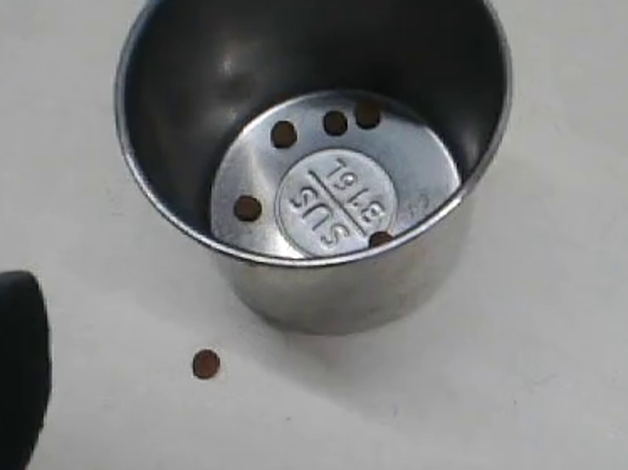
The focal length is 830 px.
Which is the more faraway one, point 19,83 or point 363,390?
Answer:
point 19,83
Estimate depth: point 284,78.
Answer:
~23.6 cm
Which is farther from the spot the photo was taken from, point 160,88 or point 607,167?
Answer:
point 607,167
